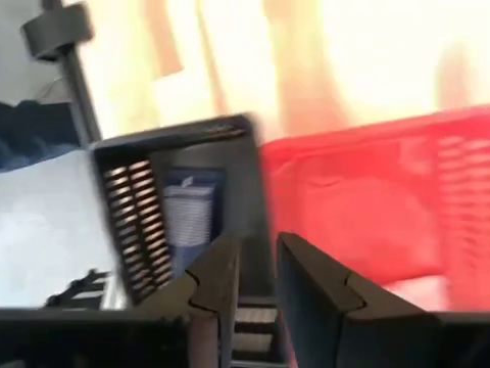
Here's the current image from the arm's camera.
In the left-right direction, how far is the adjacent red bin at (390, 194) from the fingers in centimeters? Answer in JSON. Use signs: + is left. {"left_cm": -9.6}
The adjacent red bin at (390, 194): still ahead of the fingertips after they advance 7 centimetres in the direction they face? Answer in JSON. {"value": true}
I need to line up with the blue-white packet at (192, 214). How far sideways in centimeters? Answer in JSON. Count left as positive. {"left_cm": 3.5}
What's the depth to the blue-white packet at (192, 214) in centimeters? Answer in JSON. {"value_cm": 23.6}
